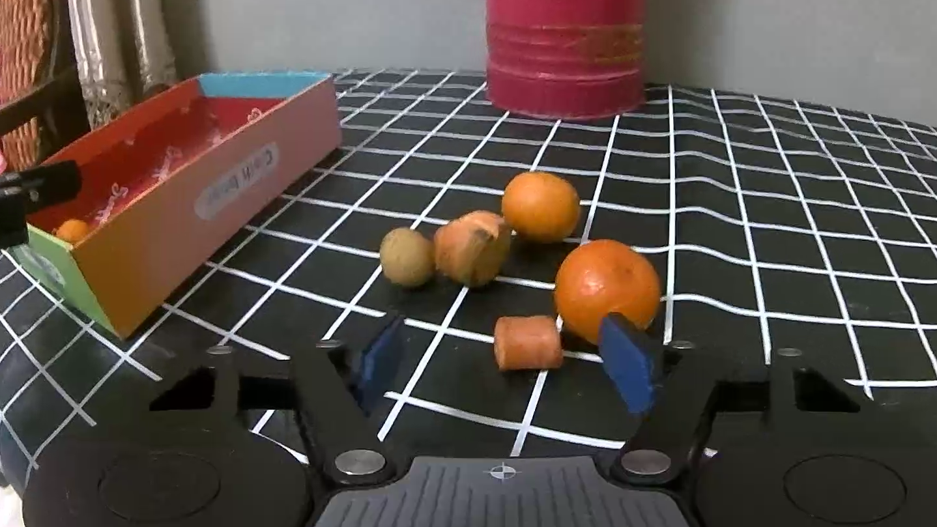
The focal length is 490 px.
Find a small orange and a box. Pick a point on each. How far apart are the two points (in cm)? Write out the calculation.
Small orange: at (541, 202), depth ≈ 23.4 cm
Box: at (190, 164), depth ≈ 22.2 cm
Difference in the image plane ≈ 18.8 cm
Depth difference = 23.4 - 22.2 = 1.2 cm
Straight-line distance = sqrt(difference in the image plane^2 + depth difference^2) = sqrt(18.8^2 + 1.2^2) = 18.8 cm
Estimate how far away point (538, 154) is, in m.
0.35
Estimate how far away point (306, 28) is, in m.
0.60
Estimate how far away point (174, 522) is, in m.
0.04
